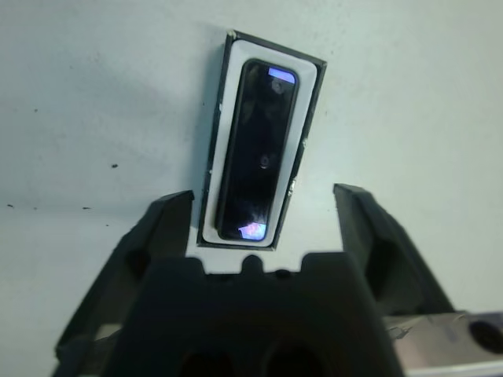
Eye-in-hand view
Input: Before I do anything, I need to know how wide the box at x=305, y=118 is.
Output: around 47 mm
